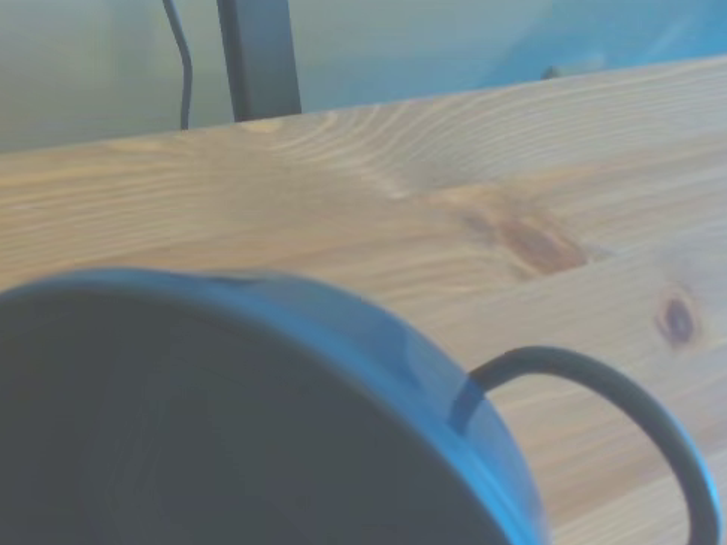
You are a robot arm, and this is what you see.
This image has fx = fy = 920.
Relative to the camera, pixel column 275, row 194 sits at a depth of 32 cm.
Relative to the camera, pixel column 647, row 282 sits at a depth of 36 cm.
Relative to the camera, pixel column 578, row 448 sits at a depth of 31 cm.
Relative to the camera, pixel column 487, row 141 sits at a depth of 37 cm.
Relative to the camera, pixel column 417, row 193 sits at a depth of 34 cm.
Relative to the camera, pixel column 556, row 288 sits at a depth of 34 cm.
